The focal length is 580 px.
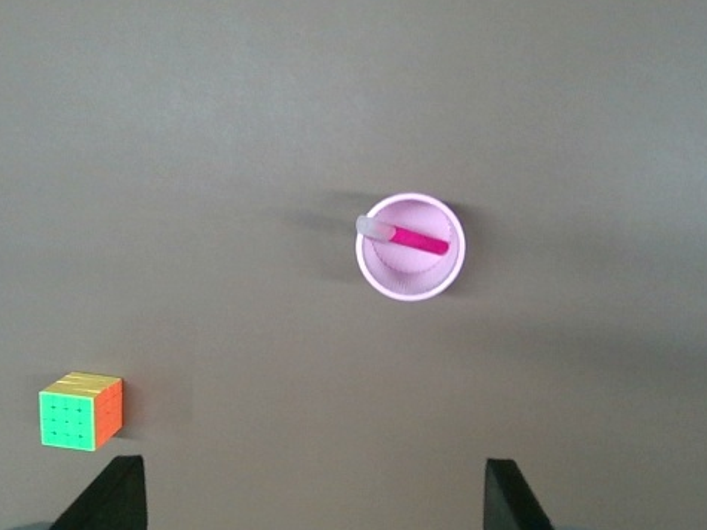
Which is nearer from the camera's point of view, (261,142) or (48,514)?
(261,142)

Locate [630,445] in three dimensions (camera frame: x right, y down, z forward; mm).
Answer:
(282, 184, 582)

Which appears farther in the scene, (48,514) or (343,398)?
(48,514)

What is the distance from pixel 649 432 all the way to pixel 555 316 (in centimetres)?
15.6

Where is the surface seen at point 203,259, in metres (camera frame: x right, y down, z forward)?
(-0.155, -0.005, 0.597)

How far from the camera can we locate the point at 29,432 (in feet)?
2.144

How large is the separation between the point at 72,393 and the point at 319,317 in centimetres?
26.3

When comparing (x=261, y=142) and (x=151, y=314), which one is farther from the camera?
(x=151, y=314)

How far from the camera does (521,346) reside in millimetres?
577

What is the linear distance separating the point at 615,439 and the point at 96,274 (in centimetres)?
56.8

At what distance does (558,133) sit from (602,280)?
14.8 cm

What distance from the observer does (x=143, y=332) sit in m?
0.617

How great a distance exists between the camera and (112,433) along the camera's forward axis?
616 mm

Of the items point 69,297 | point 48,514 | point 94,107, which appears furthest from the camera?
point 48,514

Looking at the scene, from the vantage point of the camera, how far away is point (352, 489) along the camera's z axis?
623 mm

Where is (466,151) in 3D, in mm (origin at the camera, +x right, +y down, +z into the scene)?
(107, -108, 551)

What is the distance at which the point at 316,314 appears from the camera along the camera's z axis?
0.594 meters

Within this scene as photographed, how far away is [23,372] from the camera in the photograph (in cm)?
64.1

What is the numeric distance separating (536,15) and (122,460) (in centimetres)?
51.8

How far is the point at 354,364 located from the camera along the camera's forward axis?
1.963 feet

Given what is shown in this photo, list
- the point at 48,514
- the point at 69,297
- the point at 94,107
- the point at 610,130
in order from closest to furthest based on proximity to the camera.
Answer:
the point at 610,130
the point at 94,107
the point at 69,297
the point at 48,514

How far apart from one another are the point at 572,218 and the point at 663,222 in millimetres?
84

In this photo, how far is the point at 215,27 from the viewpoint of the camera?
21.91 inches
